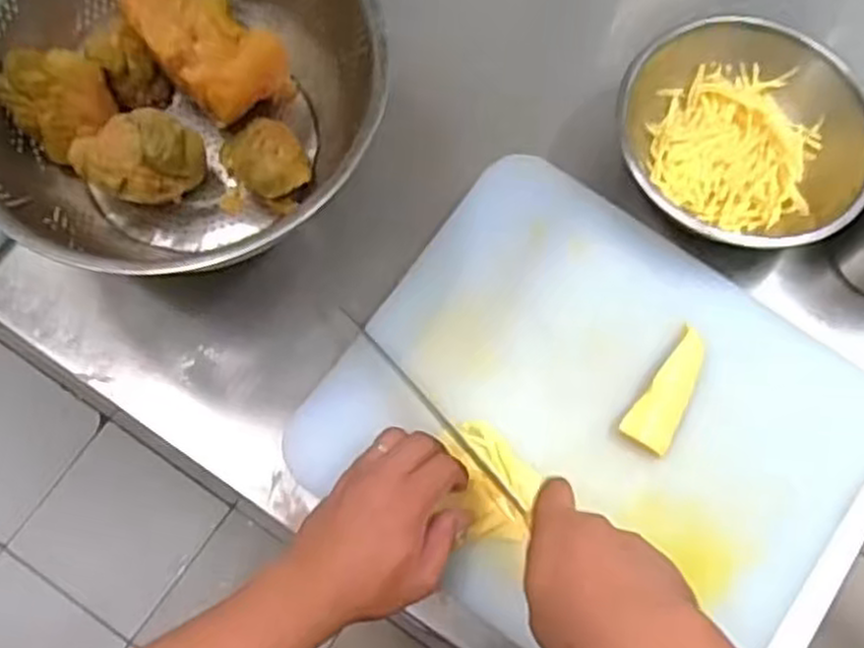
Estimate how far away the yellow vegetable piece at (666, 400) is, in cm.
61.4
